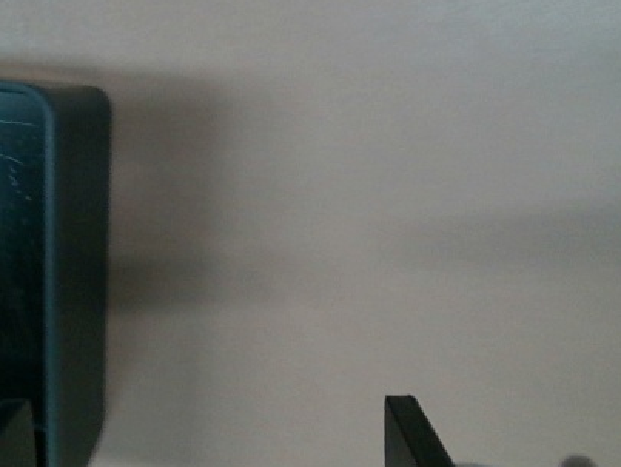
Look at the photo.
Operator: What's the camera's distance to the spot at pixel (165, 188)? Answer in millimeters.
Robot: 332
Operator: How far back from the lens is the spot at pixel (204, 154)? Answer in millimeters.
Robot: 326
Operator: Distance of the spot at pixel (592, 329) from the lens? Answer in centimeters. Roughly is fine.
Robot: 36
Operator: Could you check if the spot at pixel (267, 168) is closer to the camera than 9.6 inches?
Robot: no
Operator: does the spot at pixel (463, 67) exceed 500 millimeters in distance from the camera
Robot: no
